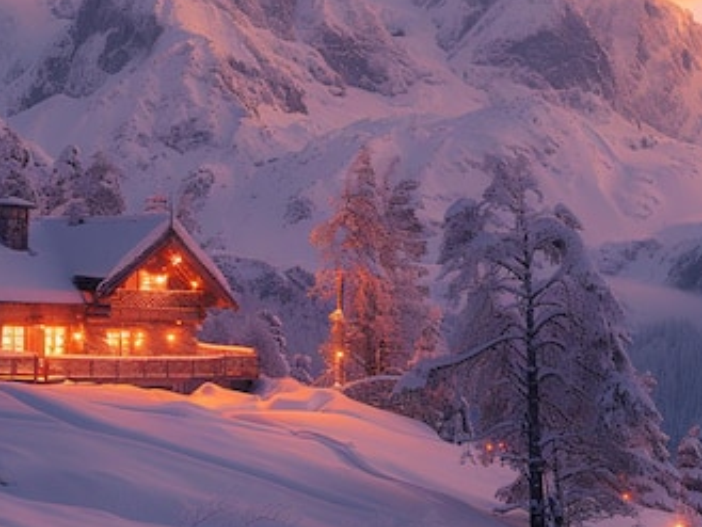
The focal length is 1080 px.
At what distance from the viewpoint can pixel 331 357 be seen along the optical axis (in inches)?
1923

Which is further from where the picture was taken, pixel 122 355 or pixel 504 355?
pixel 122 355

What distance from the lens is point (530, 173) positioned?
79.1 feet

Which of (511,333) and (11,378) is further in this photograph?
(11,378)

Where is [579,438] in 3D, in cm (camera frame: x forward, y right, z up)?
(2376, 488, -375)

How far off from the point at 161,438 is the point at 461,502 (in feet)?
23.0

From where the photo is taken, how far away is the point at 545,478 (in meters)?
24.8

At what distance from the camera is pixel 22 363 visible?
33169mm

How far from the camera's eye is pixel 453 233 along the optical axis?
2552cm

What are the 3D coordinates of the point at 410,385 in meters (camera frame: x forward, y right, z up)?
(24.41, 1.32, -2.71)

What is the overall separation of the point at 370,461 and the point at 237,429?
347cm

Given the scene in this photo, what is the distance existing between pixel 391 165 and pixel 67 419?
3245cm

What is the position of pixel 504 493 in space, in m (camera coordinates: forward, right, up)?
(25.35, 3.51, -5.28)

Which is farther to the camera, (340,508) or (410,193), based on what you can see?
(410,193)

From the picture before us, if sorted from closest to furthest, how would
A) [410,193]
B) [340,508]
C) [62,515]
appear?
[62,515]
[340,508]
[410,193]

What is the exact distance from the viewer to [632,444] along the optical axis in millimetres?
24041

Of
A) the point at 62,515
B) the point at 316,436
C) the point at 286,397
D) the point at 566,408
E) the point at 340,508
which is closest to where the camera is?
the point at 62,515

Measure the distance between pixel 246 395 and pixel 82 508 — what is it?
22041 mm

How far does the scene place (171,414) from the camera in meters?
27.1

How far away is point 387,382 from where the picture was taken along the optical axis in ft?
140

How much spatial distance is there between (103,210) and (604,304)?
43.5 m

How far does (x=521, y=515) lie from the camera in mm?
26538

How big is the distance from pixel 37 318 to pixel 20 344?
1135 millimetres
